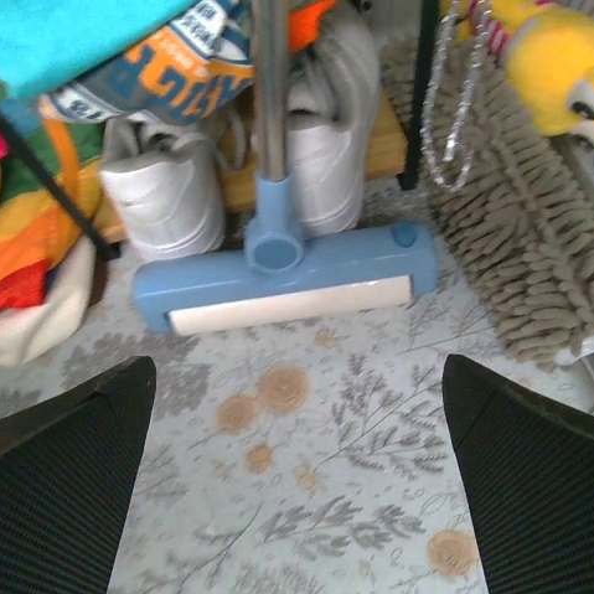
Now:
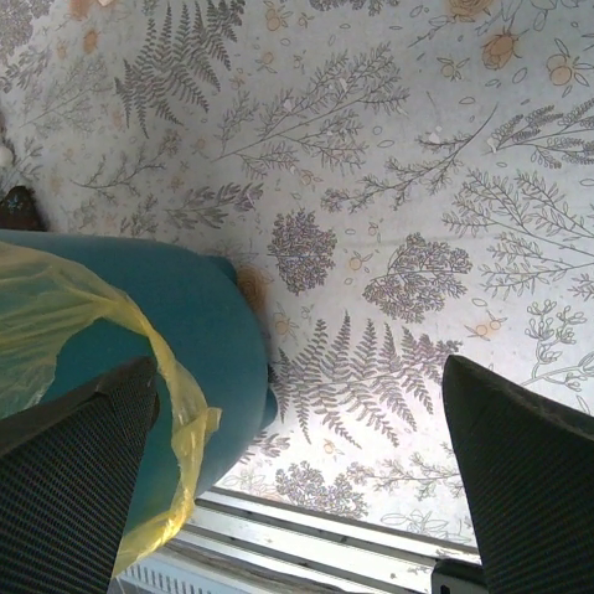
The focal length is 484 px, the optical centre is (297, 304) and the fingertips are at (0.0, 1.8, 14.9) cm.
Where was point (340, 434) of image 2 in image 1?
out of view
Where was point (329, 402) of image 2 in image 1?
out of view
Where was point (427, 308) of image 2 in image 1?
out of view
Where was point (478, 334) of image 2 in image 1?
out of view
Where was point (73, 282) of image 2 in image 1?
out of view
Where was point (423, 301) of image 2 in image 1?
out of view
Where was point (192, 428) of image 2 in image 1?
out of view
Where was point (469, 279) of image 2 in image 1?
out of view
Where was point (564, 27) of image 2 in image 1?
[304, 446]
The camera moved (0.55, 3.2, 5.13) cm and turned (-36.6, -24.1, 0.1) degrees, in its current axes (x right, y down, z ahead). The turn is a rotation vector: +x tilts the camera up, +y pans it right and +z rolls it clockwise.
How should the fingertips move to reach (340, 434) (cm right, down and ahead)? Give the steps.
Match in image 1: out of view, so can't triangulate
Depth ≈ 36.8 cm
Right of the camera = (x - centre x) · depth / focal length = (340 - 297) · 36.8 / 484 = 3.3 cm
Down from the camera = (y - centre y) · depth / focal length = (434 - 304) · 36.8 / 484 = 9.9 cm
Offset = (right, down, depth) - fingertips = (3.3, 9.9, 36.8) - (0.0, 1.8, 14.9) = (3.3, 8.1, 21.9) cm
Would closing now pinch that exact spot? no
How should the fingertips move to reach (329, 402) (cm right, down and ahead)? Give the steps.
Match in image 1: out of view, so can't triangulate
Depth ≈ 37.0 cm
Right of the camera = (x - centre x) · depth / focal length = (329 - 297) · 37.0 / 484 = 2.4 cm
Down from the camera = (y - centre y) · depth / focal length = (402 - 304) · 37.0 / 484 = 7.5 cm
Offset = (right, down, depth) - fingertips = (2.4, 7.5, 37.0) - (0.0, 1.8, 14.9) = (2.4, 5.7, 22.1) cm
Would closing now pinch that exact spot? no
